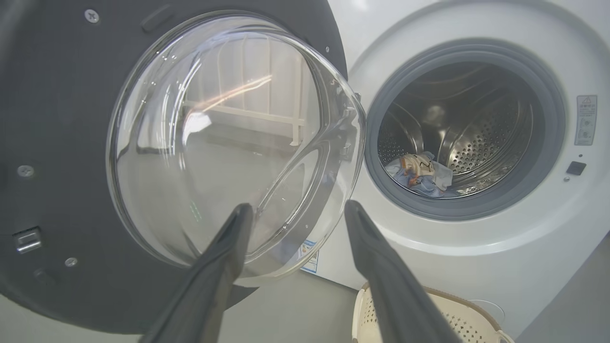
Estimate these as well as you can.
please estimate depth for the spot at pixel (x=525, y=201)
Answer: Around 410 millimetres
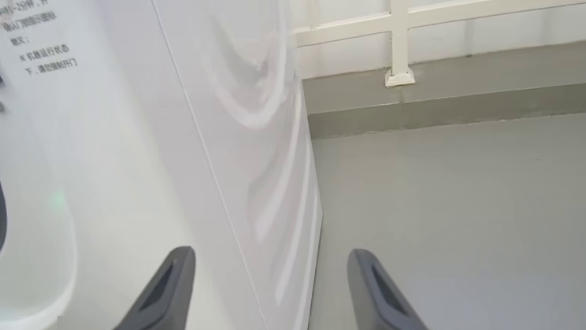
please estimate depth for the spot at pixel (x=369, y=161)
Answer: Around 904 millimetres
